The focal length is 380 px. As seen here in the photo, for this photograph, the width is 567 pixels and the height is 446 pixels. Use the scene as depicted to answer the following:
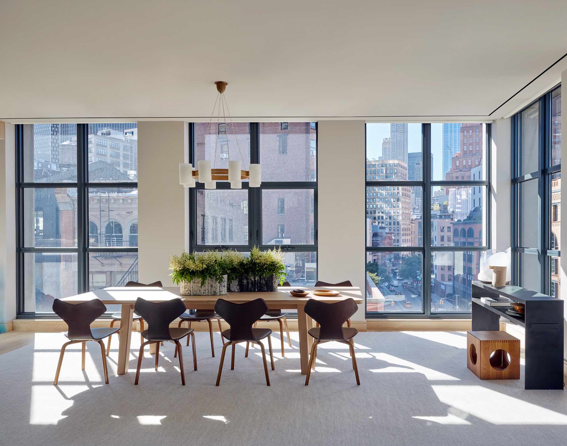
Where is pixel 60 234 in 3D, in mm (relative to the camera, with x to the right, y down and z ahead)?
(-3577, 189, 6082)

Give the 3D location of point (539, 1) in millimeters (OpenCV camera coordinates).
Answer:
(1797, -1552, 2656)

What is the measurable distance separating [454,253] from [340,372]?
302 centimetres

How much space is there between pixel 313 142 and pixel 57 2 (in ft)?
12.8

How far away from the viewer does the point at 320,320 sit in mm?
3570

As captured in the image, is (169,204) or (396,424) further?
(169,204)

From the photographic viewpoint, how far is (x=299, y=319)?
393cm

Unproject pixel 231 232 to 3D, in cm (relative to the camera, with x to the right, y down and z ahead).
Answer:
(-82, 15, 596)

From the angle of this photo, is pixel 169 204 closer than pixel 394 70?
No

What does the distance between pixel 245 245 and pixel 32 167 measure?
3659 millimetres

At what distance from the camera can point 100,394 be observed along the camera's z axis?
3477 millimetres

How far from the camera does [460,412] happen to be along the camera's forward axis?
121 inches

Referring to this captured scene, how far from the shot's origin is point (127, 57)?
351cm

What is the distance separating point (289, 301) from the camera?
372 centimetres

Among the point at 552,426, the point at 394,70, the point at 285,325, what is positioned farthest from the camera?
the point at 285,325

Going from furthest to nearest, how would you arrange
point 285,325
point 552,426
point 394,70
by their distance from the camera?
point 285,325, point 394,70, point 552,426

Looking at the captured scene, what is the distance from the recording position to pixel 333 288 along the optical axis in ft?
15.0

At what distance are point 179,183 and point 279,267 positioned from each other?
2469 millimetres

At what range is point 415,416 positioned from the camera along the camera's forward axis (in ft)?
9.96

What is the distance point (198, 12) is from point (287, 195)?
342 cm

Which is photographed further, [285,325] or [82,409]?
[285,325]

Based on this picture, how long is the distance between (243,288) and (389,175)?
10.2 feet

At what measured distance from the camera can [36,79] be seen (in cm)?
404
